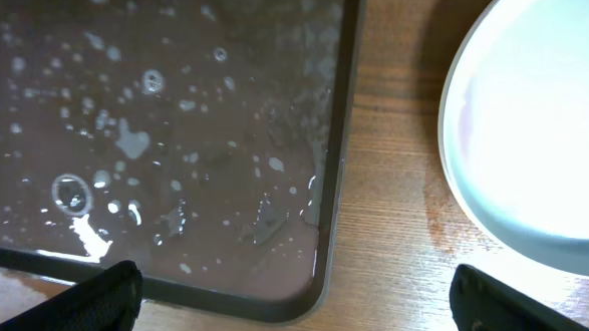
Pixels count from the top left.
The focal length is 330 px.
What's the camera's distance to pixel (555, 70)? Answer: 18.8 cm
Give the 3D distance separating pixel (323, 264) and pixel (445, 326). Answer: 10.1 cm
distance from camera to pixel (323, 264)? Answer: 24.5 cm
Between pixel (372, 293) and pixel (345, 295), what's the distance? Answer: 2.0 cm
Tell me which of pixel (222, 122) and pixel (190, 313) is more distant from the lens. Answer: Pixel (190, 313)
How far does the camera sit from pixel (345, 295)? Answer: 25.0 cm
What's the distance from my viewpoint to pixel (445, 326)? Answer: 24.2 cm
